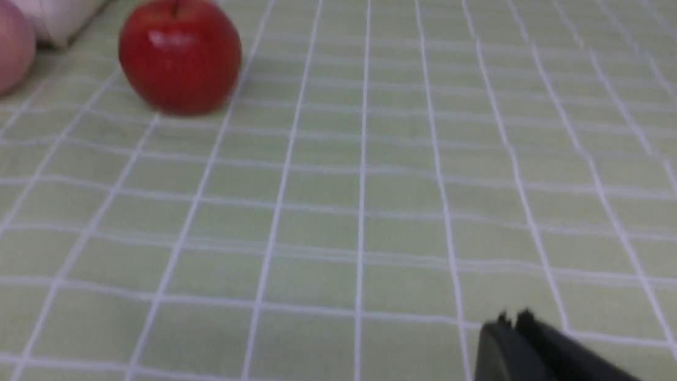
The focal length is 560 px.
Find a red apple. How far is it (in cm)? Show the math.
Position in the image: (179, 55)
Edges: (118, 58), (241, 58)
Size in pixels = 241 − 118 = 123 px
Real size ≈ 7.9 cm
Distance = focal length × real size / size in pixels = 560 × 7.9 / 123 = 36.0 cm
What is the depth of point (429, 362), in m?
0.241
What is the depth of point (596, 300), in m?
0.270
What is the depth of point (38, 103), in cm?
39.6
